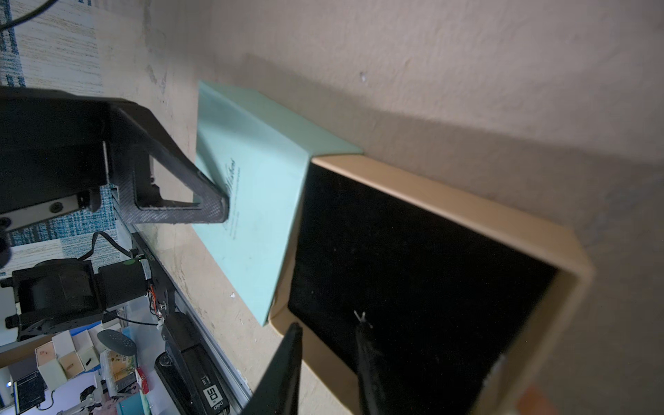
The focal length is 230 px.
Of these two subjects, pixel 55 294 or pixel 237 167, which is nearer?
pixel 237 167

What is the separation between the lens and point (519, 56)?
2.70 inches

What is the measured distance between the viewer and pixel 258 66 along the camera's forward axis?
146 mm

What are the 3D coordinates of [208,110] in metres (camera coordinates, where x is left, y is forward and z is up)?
(0.064, 0.124, 0.048)

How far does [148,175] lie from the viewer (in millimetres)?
146

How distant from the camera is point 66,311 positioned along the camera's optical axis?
1.050 feet

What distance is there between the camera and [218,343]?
267 millimetres

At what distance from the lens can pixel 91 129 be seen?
12.7cm

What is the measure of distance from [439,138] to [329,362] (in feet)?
0.330

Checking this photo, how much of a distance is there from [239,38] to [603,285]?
20.4 cm

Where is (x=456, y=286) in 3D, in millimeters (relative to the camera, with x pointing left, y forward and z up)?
(-39, 70, -23)

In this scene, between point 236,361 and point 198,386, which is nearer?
point 236,361

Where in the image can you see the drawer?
(449, 201)

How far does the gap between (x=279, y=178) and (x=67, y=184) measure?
0.129 m

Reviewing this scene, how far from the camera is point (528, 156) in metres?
0.071

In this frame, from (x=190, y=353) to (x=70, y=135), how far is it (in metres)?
0.274

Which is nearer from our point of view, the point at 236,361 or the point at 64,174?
the point at 64,174

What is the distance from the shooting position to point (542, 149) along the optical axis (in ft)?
0.226
